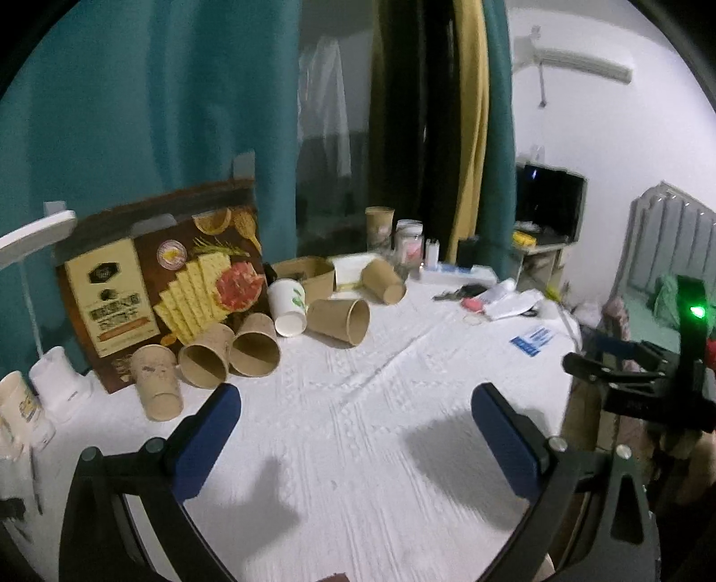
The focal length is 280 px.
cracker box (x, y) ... column 166, row 287
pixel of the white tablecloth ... column 358, row 425
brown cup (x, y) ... column 339, row 320
